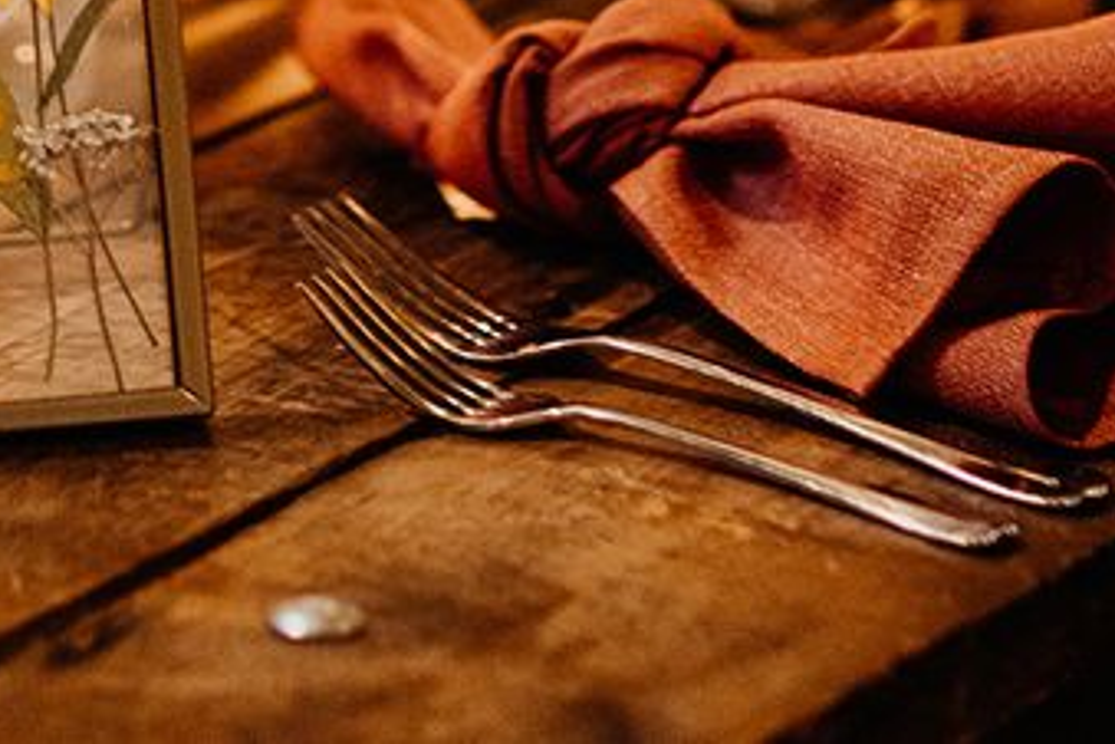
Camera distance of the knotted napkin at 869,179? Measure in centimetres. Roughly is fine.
114 centimeters
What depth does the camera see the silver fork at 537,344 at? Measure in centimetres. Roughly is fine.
113 centimeters
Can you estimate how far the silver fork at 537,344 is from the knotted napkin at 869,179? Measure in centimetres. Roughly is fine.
7 centimeters
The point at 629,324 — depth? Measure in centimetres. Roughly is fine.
114 centimeters
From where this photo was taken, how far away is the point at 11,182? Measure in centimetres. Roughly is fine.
110 centimeters
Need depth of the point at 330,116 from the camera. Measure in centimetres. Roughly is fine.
124 centimeters
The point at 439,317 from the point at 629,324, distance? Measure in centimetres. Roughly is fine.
4 centimeters
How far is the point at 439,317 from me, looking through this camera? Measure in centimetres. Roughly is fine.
114 centimeters
